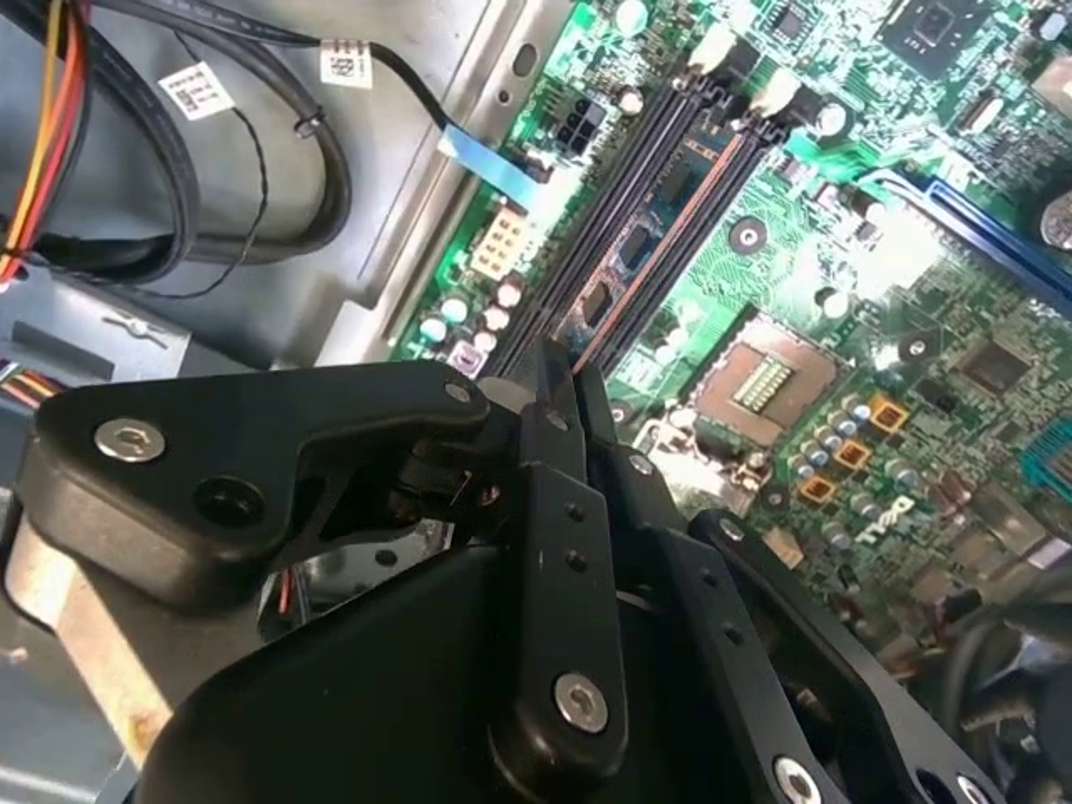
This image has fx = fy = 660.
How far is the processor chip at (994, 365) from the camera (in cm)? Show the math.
True size ≈ 1.5 cm
Edge pixels: (980, 385), (1007, 349)
Size in the image = √((1007 - 980)² + (385 - 349)²) = 45 px
Depth = focal length · true size / size in the image = 660 · 1.5 / 45 = 22.0 cm
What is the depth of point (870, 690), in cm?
8.8
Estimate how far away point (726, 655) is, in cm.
7.6
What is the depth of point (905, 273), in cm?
21.4
